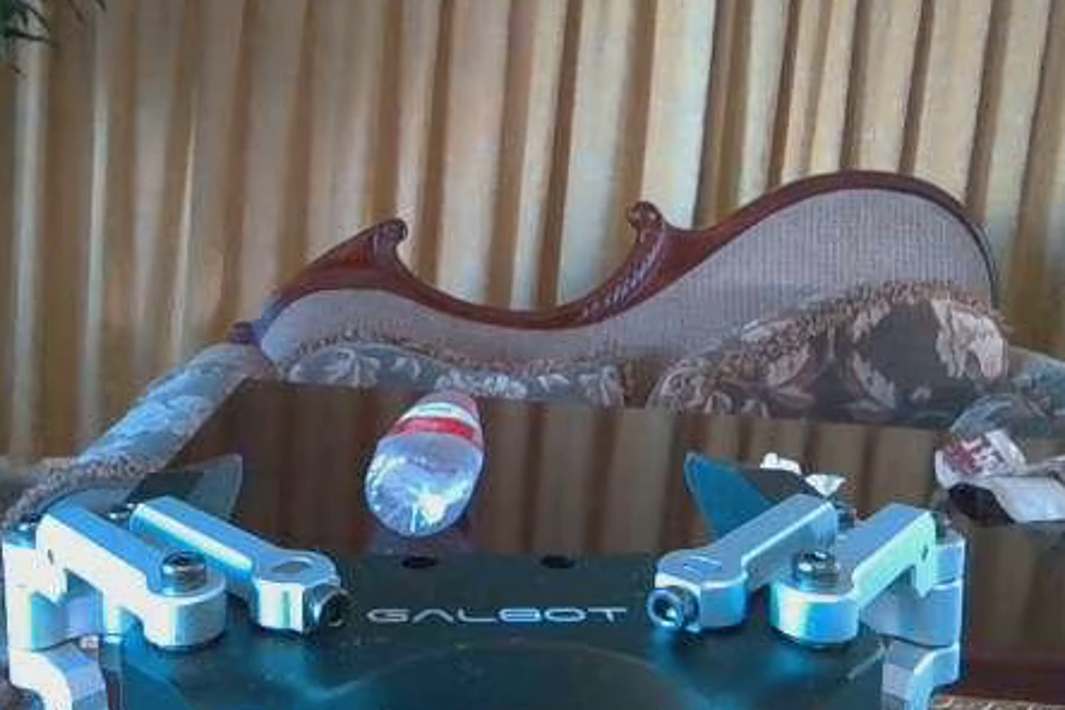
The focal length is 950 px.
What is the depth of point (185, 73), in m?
2.630
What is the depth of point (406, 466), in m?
0.592
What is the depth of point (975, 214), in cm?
262.1
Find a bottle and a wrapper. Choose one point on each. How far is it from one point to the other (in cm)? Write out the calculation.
Bottle: pixel (428, 461), depth: about 59.8 cm
Wrapper: pixel (1020, 485), depth: about 73.4 cm
Offset across the image: about 46.7 cm
Depth offset = 73.4 - 59.8 = 13.6 cm
Straight-line distance = sqrt(offset across the image^2 + depth offset^2) = sqrt(46.7^2 + 13.6^2) = 48.6 cm
